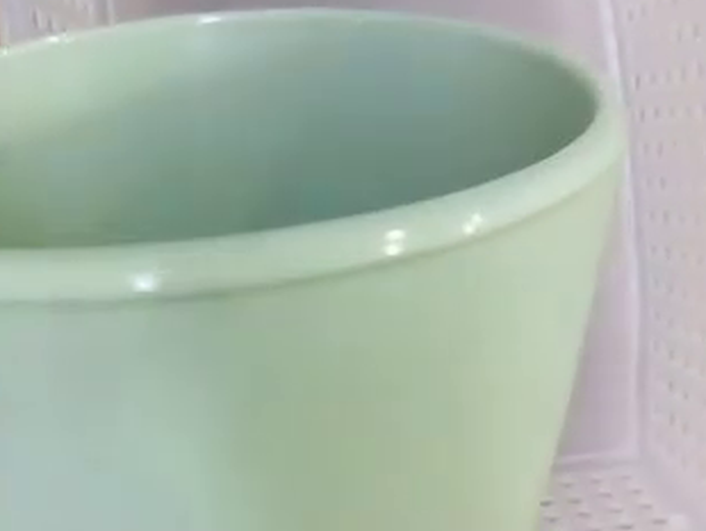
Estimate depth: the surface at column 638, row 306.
About 30.8 cm

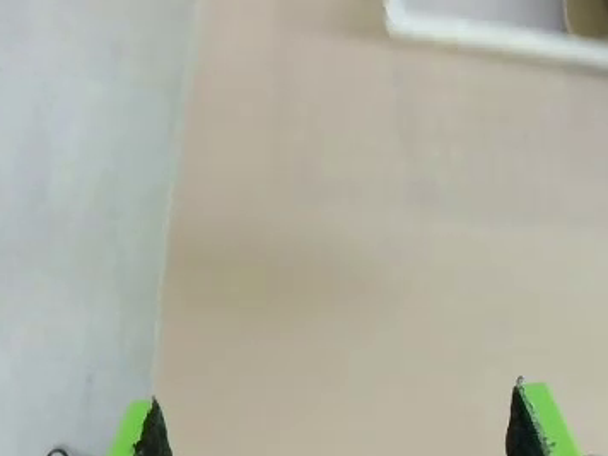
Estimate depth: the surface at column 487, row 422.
About 34.1 cm

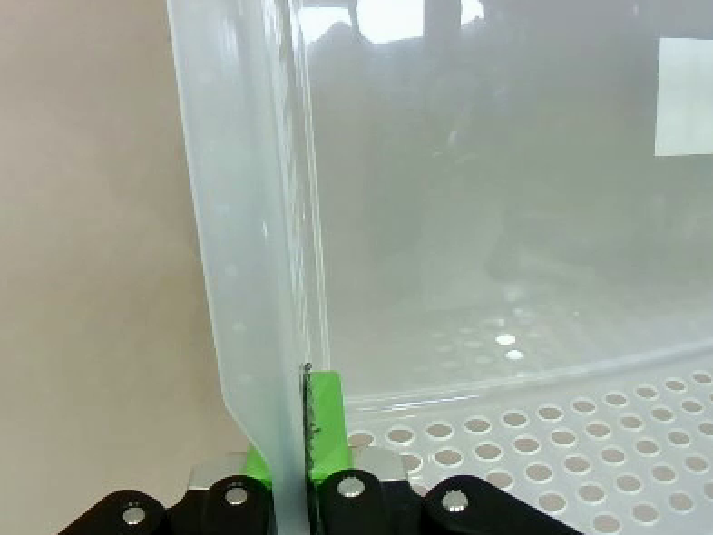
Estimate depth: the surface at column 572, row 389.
About 22.6 cm

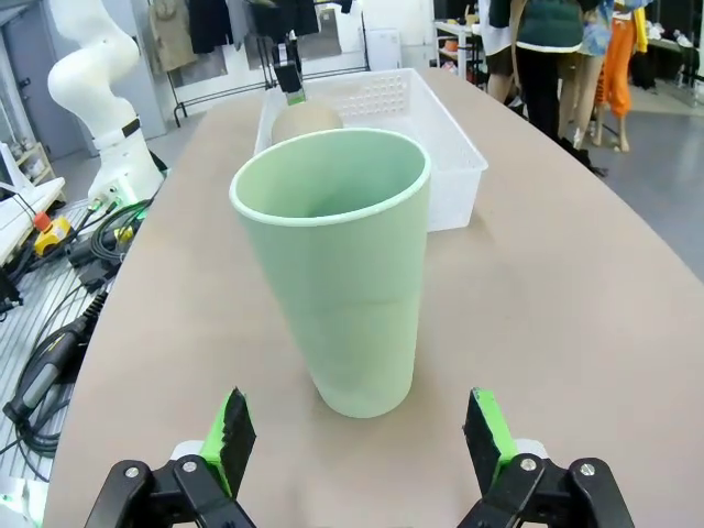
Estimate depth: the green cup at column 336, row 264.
About 14.5 cm

